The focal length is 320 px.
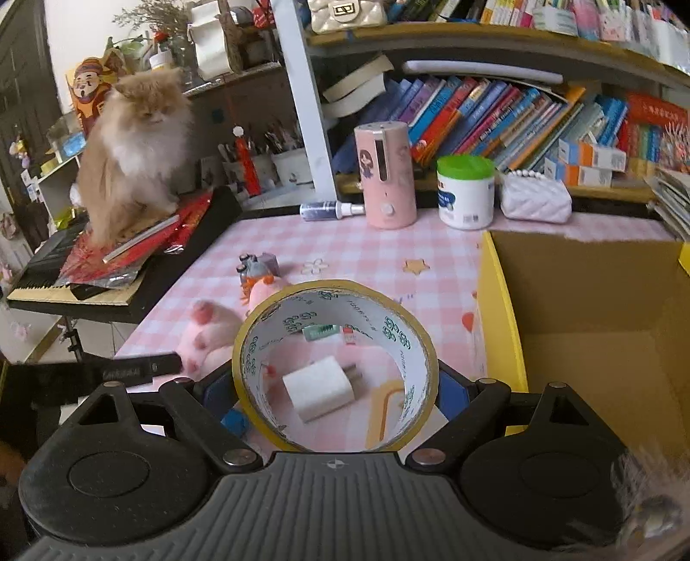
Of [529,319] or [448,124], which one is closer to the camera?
[529,319]

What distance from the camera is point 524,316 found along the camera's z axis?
27.2 cm

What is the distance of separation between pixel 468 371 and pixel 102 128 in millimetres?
733

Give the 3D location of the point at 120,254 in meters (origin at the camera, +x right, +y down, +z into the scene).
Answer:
(-0.398, -0.060, 0.506)

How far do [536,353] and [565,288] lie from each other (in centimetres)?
7.0

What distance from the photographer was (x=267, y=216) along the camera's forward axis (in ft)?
2.183

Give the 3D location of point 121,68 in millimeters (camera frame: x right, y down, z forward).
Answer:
(-590, -610, 594)

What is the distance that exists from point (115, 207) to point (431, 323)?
621 mm

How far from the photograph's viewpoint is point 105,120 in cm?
45.8

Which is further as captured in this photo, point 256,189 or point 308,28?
point 256,189

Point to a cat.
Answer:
(138, 147)

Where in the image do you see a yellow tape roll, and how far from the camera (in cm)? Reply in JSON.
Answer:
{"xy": [334, 294], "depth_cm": 13.5}

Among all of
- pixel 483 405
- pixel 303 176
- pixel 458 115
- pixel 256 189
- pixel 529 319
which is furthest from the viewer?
pixel 303 176

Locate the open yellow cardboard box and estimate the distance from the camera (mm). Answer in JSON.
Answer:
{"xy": [604, 345], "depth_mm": 242}

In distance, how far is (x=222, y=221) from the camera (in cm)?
63.7

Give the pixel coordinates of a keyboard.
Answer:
(52,268)

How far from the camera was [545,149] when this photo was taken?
492 millimetres

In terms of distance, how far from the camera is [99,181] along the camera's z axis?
0.502 m

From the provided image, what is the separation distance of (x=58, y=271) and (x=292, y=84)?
794 millimetres

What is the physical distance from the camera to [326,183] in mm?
574

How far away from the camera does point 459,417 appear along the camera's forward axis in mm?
70

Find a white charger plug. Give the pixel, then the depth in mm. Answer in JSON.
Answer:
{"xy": [319, 389], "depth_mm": 262}
